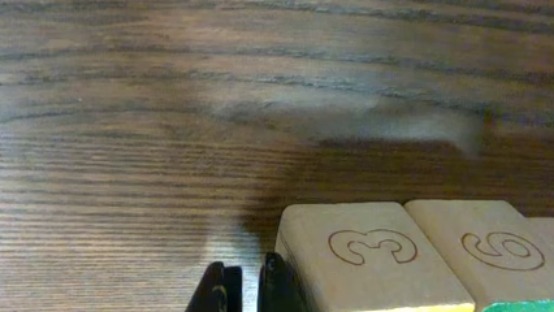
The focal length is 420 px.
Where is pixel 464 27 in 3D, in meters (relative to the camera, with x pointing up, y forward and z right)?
(0.025, 0.086, 0.037)

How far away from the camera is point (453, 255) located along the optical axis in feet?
0.305

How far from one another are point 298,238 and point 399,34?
0.151ft

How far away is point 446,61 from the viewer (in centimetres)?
8.9

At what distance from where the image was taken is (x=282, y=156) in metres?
0.092

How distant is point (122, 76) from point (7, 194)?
36 millimetres

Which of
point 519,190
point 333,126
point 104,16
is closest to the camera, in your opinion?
point 104,16

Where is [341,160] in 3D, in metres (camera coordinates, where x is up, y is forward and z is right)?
(-0.001, 0.096, 0.014)

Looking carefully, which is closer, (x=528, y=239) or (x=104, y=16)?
(x=104, y=16)

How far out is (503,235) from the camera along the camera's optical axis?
0.100 m

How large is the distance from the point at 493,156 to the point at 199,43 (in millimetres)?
75

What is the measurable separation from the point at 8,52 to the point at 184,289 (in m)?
0.069

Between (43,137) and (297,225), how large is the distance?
5.5cm

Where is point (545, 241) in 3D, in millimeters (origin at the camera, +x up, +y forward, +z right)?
(-19, 102, 60)

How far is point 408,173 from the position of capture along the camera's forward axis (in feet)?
0.338

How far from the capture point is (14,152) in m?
0.077

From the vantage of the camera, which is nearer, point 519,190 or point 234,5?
point 234,5

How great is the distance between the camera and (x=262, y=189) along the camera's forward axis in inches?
3.76

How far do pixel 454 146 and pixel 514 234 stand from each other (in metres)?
0.024

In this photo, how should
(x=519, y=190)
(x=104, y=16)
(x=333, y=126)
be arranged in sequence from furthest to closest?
(x=519, y=190) > (x=333, y=126) > (x=104, y=16)

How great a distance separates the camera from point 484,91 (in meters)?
0.095

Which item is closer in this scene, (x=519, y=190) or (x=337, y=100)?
(x=337, y=100)

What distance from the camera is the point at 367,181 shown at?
101 millimetres
